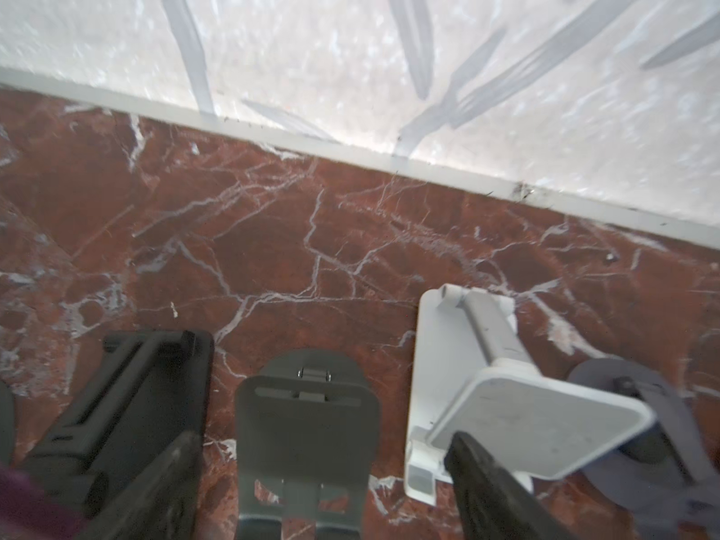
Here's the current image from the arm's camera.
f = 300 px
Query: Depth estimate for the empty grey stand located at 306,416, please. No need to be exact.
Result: 12 cm
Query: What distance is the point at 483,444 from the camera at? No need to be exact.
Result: 15 cm
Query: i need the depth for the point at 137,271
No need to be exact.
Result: 21 cm
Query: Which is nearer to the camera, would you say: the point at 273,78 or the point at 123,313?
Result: the point at 123,313
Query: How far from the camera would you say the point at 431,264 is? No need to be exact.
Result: 25 cm
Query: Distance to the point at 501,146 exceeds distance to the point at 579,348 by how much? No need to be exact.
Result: 5 cm
